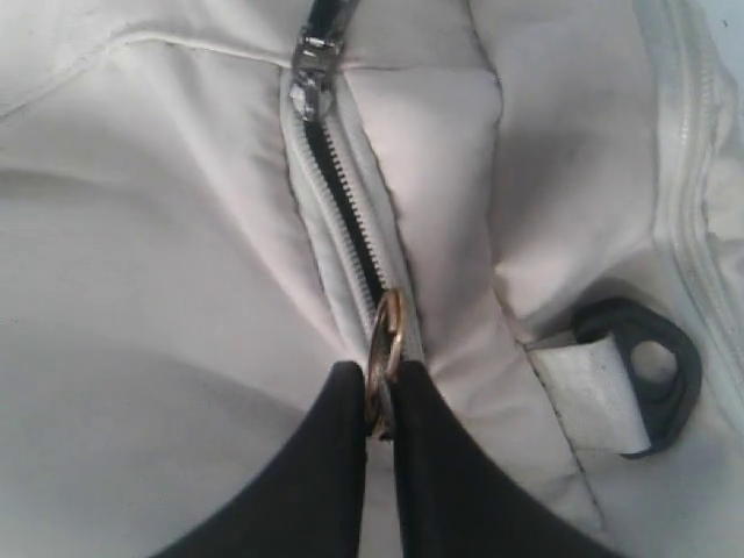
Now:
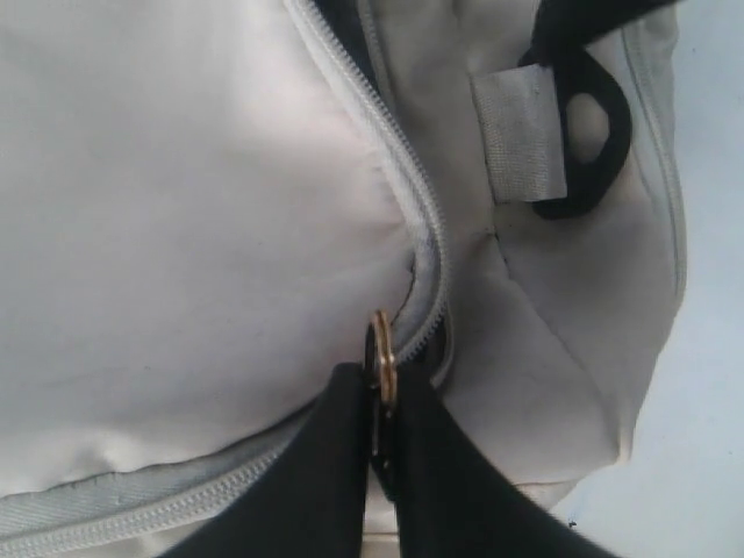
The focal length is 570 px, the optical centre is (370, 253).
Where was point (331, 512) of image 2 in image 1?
on the gripper
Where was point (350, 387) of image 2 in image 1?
on the gripper
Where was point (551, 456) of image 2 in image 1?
out of view
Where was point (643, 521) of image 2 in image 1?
out of view
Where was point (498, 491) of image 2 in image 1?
on the gripper
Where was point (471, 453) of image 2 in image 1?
on the gripper
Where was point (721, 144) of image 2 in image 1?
out of view
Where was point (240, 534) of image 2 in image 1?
on the gripper
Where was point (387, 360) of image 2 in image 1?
moved
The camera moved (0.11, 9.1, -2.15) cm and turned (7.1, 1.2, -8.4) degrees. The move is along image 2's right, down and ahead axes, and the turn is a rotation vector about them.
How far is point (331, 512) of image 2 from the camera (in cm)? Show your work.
Same point in image 1: it moves with the camera, so can't triangulate
Estimated depth ≈ 6.8 cm
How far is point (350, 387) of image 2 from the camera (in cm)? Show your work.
Same point in image 1: it moves with the camera, so can't triangulate
Estimated depth ≈ 10.2 cm
